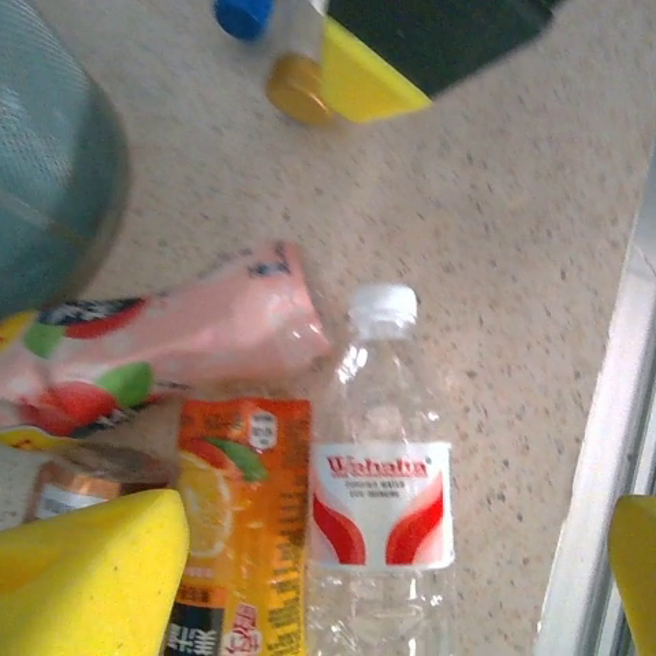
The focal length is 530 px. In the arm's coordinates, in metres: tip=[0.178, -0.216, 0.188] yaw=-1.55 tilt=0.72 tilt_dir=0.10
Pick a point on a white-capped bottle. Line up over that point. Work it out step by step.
White-capped bottle: at (402, 491)
Going straight down, the gripper lands at: (417, 488)
Offset right in the image: about -0.006 m
Offset up in the image: about -0.001 m
Image right, in the arm's axes = (cos(yaw), sin(yaw)) = (cos(-1.55), sin(-1.55)) = (0.021, -1.000)
Image up, in the arm's axes = (-sin(yaw), cos(yaw)) = (1.000, 0.021)
Move = offset right * image right + offset up * image up = -0.006 * (0.021, -1.000) + (-0.001) * (1.000, 0.021) = (-0.001, 0.006) m
Target = tip + move = (0.178, -0.216) + (-0.001, 0.006) = (0.177, -0.210) m
Length of the move = sqrt((-0.001)^2 + 0.006^2) = 0.006 m
Lined up to begin with (within 0.02 m)? 0.006 < 0.02, so yes
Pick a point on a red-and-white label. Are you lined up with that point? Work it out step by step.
Red-and-white label: at (380, 515)
Going straight down, the gripper lands at: (417, 488)
Offset right in the image: about -0.014 m
Offset up in the image: about -0.010 m
Image right, in the arm's axes = (cos(yaw), sin(yaw)) = (cos(-1.55), sin(-1.55)) = (0.021, -1.000)
Image up, in the arm's axes = (-sin(yaw), cos(yaw)) = (1.000, 0.021)
Move = offset right * image right + offset up * image up = -0.014 * (0.021, -1.000) + (-0.010) * (1.000, 0.021) = (-0.010, 0.014) m
Target = tip + move = (0.178, -0.216) + (-0.010, 0.014) = (0.168, -0.202) m
Length of the move = sqrt((-0.010)^2 + 0.014^2) = 0.017 m
Lined up (within 0.02 m)? 0.017 < 0.02, so yes
